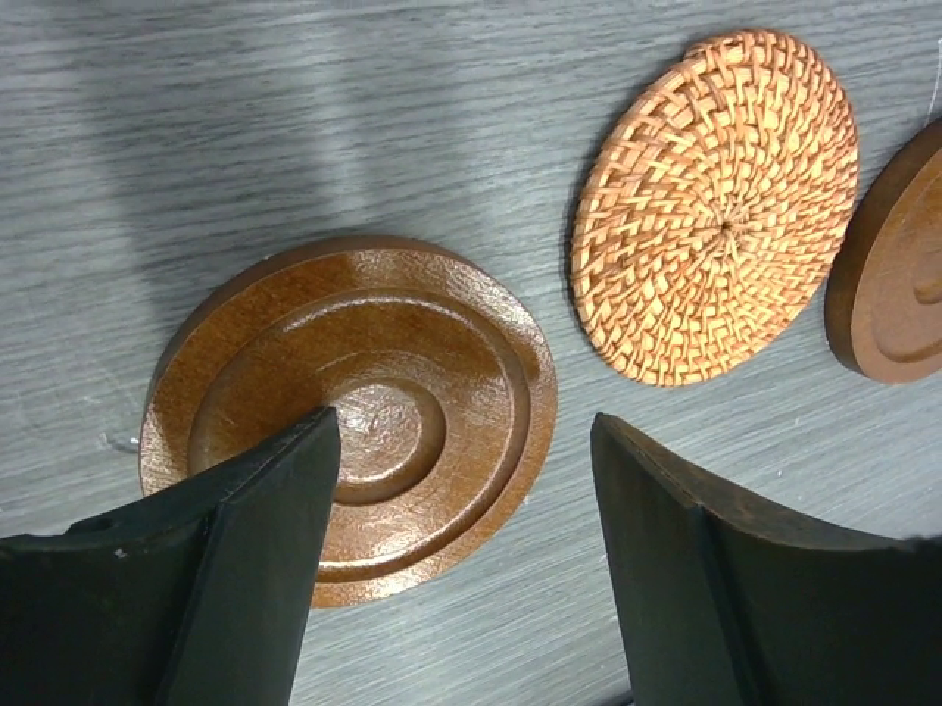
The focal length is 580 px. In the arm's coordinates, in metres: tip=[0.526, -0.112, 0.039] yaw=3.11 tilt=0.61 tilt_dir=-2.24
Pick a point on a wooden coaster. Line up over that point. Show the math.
Wooden coaster: at (381, 397)
Spot straight below the gripper: (452, 407)
Offset right in the picture ~ -0.018 m
Offset up in the picture ~ 0.006 m
Picture right, in the arm's axes = (cos(yaw), sin(yaw)) = (cos(3.11), sin(3.11)) = (-1.000, 0.032)
Picture up, in the arm's axes = (-sin(yaw), cos(yaw)) = (-0.032, -1.000)
Move = offset right * picture right + offset up * picture up = -0.018 * (-1.000, 0.032) + 0.006 * (-0.032, -1.000) = (0.018, -0.007) m
New position = tip + move = (0.526, -0.112) + (0.018, -0.007) = (0.544, -0.119) m
Length of the move = sqrt(0.018**2 + (-0.007)**2) = 0.019 m
Lined up already (within 0.02 m)? 0.019 < 0.02, so yes
